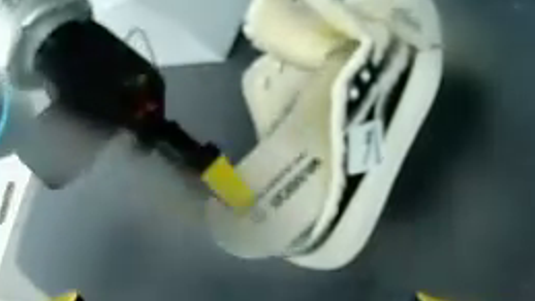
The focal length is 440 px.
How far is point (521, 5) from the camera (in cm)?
30.7
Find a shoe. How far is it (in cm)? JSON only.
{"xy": [335, 126], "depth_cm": 27.0}
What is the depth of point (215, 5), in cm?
50.8
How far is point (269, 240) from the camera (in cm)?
30.0
